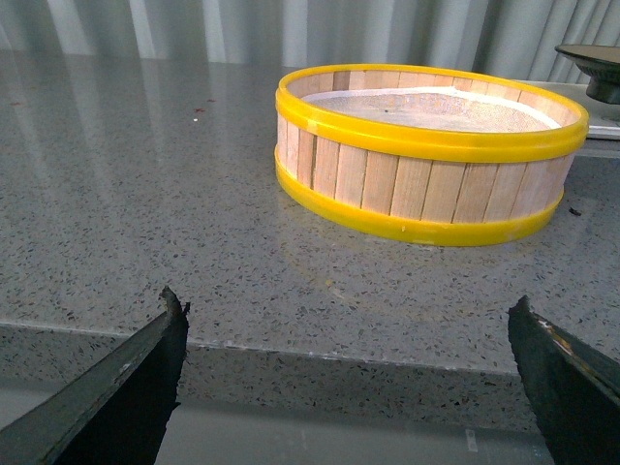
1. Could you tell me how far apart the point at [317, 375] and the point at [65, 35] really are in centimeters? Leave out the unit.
88.4
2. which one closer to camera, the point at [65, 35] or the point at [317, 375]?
point at [317, 375]
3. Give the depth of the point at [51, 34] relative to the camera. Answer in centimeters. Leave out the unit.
76.5
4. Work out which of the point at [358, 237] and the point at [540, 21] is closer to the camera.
point at [358, 237]
